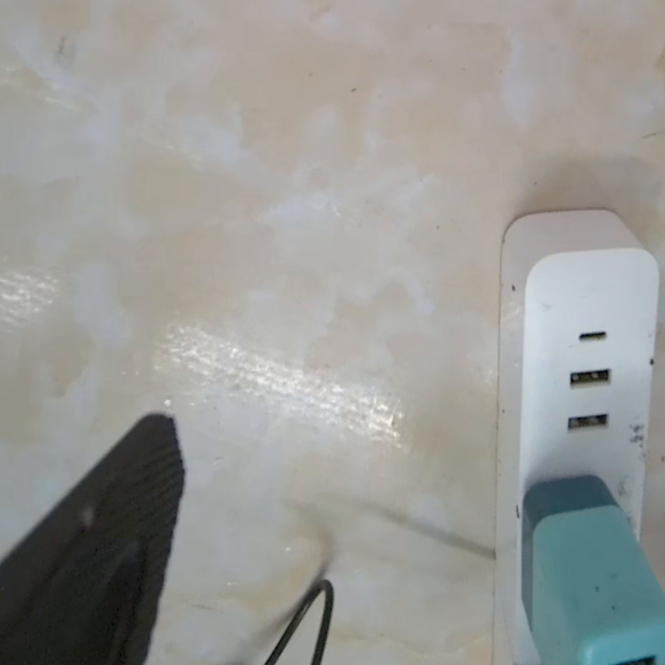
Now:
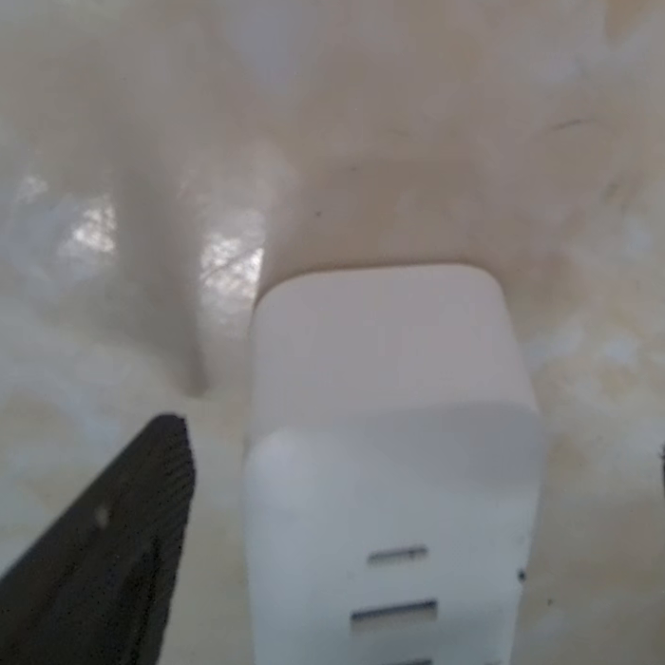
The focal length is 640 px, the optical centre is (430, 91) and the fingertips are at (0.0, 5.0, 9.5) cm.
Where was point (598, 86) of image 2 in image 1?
[664, 116]
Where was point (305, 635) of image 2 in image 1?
[548, 384]
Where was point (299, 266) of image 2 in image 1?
[525, 211]
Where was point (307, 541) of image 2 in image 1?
[551, 323]
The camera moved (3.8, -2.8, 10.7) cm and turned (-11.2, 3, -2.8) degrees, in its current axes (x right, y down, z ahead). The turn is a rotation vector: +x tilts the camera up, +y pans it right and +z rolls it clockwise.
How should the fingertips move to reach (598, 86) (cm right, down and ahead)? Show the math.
Match in image 1: (664, 116)
Lens distortion: small
Without the rotation = (664, 116) rotated by (11.2, -3, 2.8) degrees = (630, 1)
Disparity in y = 1 - 86 = -85 px
Pixels from centre = 1 - 91 = -90 px
Depth = (focal length * move down - pixels from centre * move ahead) / disparity = (640 * (-2.8) - (-90) * 10.7) / (-85) = (-1792 - (-963)) / (-85) = -829 / (-85) = 9.8 cm
Right of the camera = (x - centre x) * depth / focal length = (598 - 430) * 9.8 / 640 = 2.6 cm
Down from the camera = (y - centre y) * depth / focal length = (86 - 91) * 9.8 / 640 = -0.1 cm
Offset = (right, down, depth) - fingertips = (2.6, -0.1, 9.8) - (0.0, 5.0, 9.5) = (2.6, -5.1, 0.3) cm
Between the fingers? no
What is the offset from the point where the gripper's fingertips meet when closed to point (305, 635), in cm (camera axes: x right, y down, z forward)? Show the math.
Match in image 1: (548, 384)
Lens distortion: small
Without the rotation = (548, 384) rotated by (11.2, -3, 2.8) degrees = (497, 246)
Disparity in y = 246 - 635 = -389 px
Pixels from centre = 246 - 91 = 155 px
Depth = (focal length * move down - pixels from centre * move ahead) / disparity = (640 * (-2.8) - 155 * 10.7) / (-389) = (-1792 - 1658.5) / (-389) = -3450.5 / (-389) = 8.9 cm
Right of the camera: about -1.7 cm
Down from the camera: about 7.1 cm
Offset = (right, down, depth) - fingertips = (-1.7, 7.1, 8.9) - (0.0, 5.0, 9.5) = (-1.7, 2.1, -0.6) cm
Between the fingers? maybe
